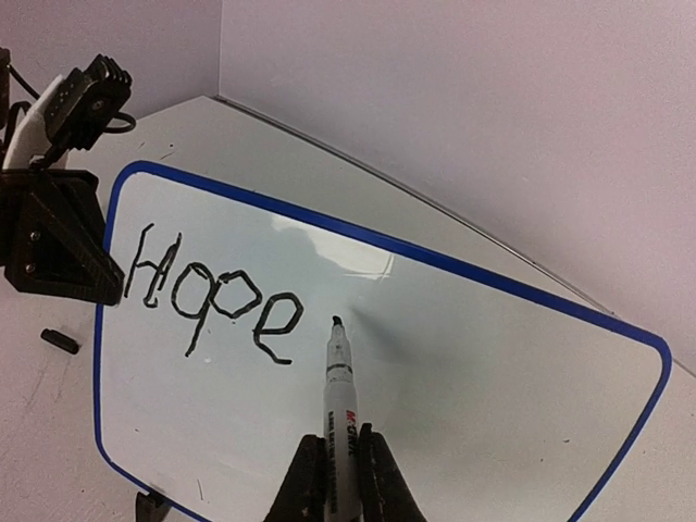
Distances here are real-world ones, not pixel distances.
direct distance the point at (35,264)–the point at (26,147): 71 mm
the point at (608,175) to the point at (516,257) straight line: 175 mm
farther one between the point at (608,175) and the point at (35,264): The point at (608,175)
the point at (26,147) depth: 162 mm
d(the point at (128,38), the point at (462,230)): 619 mm
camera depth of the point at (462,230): 510 mm
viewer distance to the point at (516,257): 491 mm
